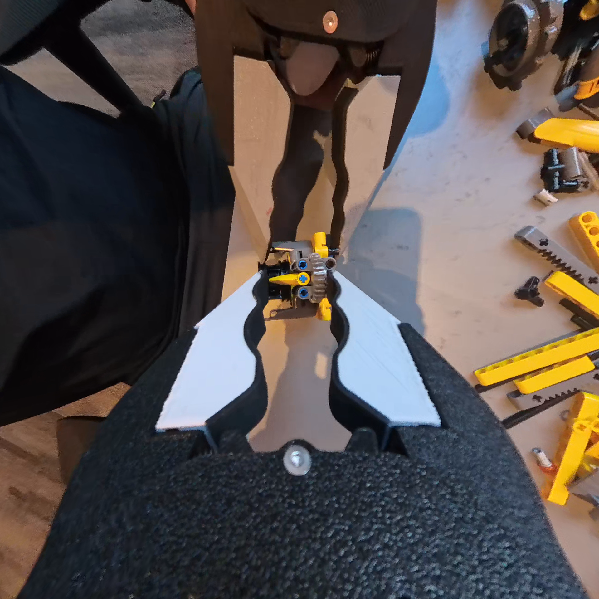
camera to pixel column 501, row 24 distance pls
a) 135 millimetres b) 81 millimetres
a) 135 millimetres
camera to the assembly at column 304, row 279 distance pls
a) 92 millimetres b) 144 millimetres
b) 144 millimetres
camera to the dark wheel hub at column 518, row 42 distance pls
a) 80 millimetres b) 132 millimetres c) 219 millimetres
b) 132 millimetres
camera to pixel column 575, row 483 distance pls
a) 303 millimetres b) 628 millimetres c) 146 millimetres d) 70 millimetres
c) 146 millimetres
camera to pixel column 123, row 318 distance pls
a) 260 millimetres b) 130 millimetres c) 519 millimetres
a) 260 millimetres
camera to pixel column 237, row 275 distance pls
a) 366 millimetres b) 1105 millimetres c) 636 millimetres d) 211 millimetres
d) 211 millimetres
